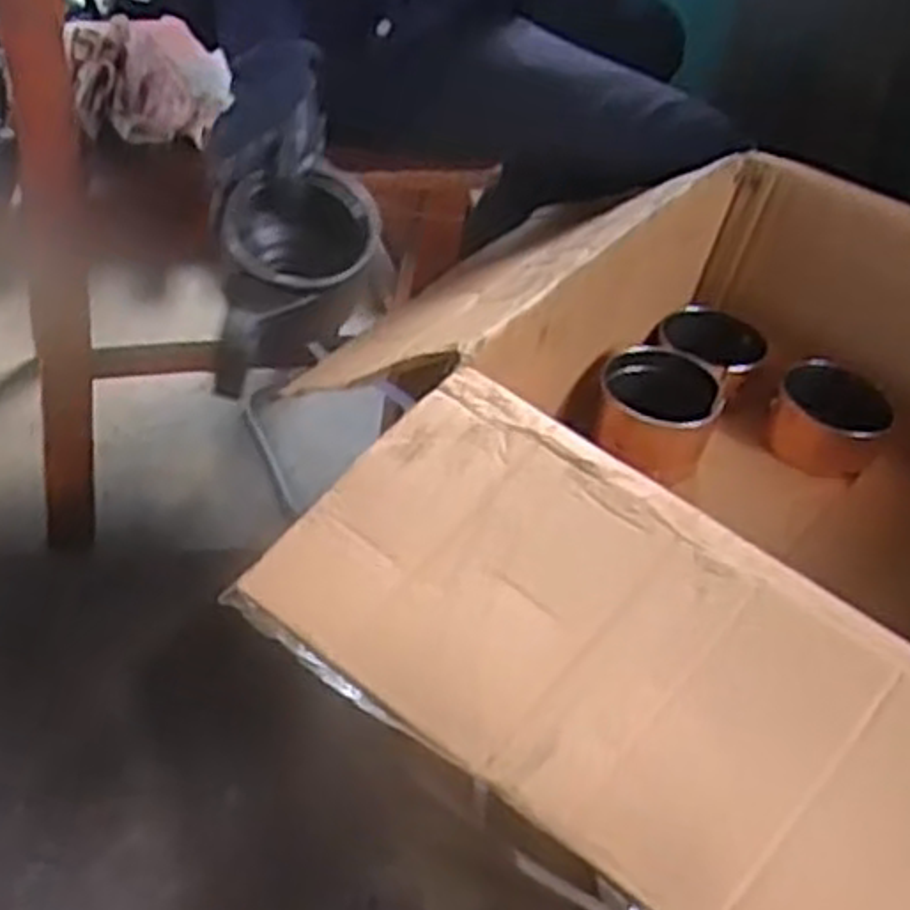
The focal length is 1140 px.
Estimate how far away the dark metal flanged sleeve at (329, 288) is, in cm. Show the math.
Edge pixels: (379, 215), (213, 386)
True span ≈ 18.0 cm
Span in the image = sqrt((379 - 213)^2 + (386 - 215)^2) = 238 px
Distance = focal length * true span / span in the image = 1140 * 18.0 / 238 = 86.2 cm
